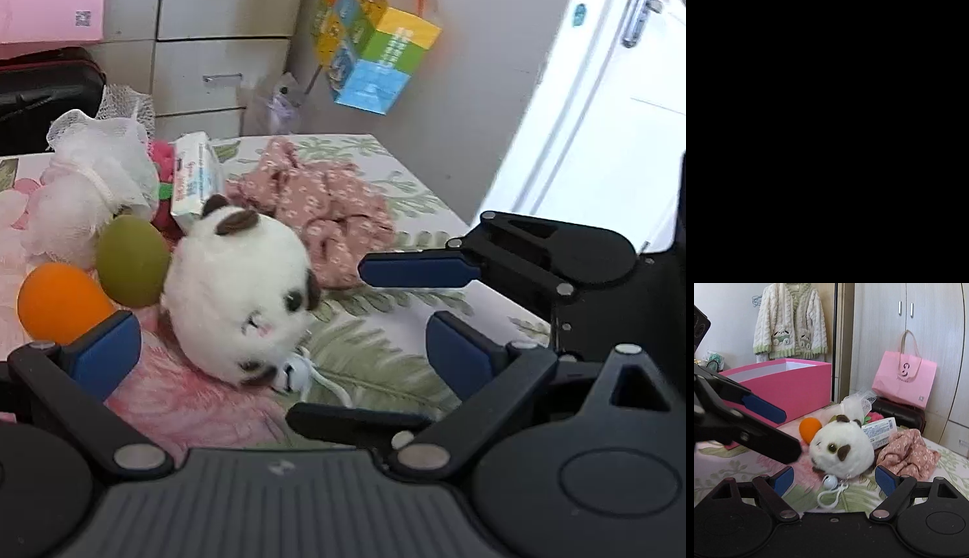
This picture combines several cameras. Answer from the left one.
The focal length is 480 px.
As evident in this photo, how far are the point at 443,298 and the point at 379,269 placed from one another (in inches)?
3.64

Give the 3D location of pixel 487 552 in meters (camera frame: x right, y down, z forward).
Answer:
(0.018, 0.033, 0.049)

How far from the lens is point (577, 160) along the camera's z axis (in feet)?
2.563

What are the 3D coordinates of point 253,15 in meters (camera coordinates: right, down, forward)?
(-0.191, -0.589, 0.963)

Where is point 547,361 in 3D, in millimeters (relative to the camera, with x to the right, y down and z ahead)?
(45, 19, 98)

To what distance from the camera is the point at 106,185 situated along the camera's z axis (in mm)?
221

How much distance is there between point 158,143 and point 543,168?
659 mm

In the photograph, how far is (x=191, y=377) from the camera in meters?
0.221

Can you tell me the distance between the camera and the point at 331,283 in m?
0.280

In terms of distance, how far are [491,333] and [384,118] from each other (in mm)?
660

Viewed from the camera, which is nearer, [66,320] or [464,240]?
[66,320]

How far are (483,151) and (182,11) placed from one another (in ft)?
2.195

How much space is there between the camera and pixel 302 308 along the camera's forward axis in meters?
0.205

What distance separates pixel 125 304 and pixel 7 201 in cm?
12.0

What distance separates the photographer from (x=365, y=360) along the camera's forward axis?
0.857ft

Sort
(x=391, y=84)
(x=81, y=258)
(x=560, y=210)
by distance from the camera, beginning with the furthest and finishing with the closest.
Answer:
(x=560, y=210) > (x=391, y=84) > (x=81, y=258)

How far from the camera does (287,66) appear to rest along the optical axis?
113.2 cm

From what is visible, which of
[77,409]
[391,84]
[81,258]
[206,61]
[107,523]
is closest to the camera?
[107,523]

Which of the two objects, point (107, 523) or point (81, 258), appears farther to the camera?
point (81, 258)

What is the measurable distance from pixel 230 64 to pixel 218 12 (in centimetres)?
14.2

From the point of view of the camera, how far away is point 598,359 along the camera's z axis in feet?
0.522

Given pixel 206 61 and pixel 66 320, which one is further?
pixel 206 61

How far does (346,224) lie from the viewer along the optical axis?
29.4 centimetres
